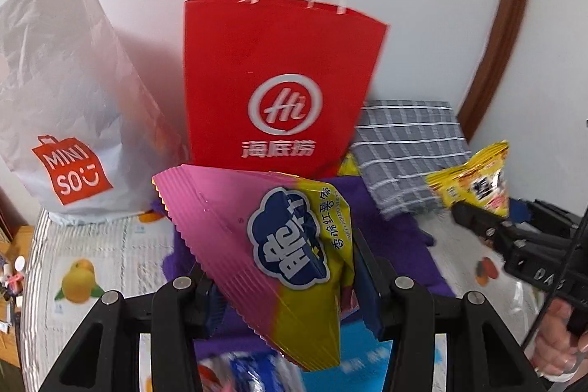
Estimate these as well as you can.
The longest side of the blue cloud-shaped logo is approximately 3.8 cm.
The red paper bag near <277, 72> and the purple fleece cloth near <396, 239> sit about 28.8 cm from each other.
